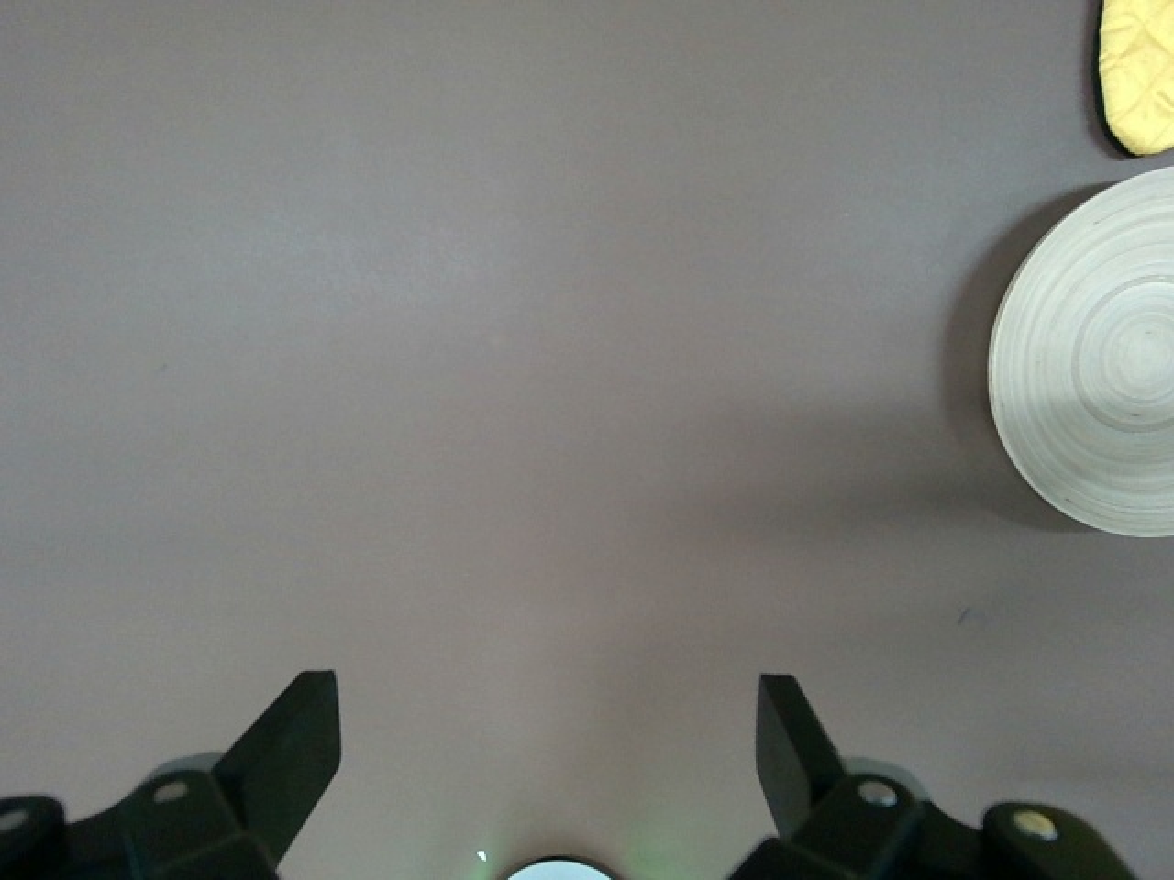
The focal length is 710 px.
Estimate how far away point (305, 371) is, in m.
0.62
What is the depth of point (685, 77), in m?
0.57
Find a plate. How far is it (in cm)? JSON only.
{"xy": [1083, 340], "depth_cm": 59.0}
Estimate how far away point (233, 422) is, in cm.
62.6
